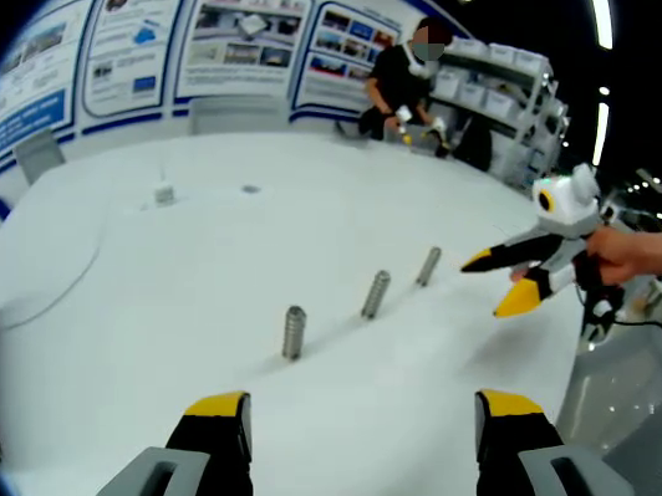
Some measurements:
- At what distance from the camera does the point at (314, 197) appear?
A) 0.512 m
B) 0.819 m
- A
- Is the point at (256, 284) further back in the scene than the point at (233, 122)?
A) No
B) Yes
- A
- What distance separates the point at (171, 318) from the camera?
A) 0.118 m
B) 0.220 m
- B
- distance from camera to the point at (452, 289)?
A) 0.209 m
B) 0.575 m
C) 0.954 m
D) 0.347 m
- D
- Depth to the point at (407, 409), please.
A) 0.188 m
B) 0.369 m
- A
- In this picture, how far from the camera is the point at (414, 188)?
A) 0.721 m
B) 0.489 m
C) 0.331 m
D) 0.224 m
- A
